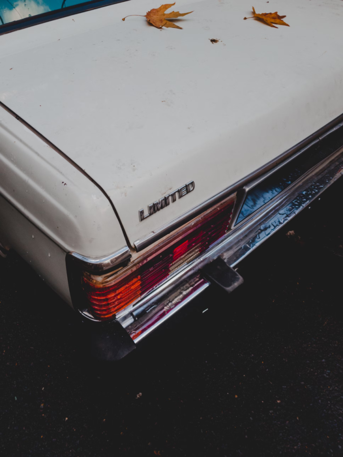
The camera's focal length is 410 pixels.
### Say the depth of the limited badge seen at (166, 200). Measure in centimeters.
Approx. 83.7 cm

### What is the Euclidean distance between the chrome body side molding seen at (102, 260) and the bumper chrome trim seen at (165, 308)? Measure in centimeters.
Approx. 26.8 cm

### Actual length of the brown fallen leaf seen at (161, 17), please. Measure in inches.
Approx. 8.4 in

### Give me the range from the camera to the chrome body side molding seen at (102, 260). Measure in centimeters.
Approx. 78.5 cm

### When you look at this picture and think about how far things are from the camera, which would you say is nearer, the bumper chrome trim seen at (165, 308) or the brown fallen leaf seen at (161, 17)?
The bumper chrome trim

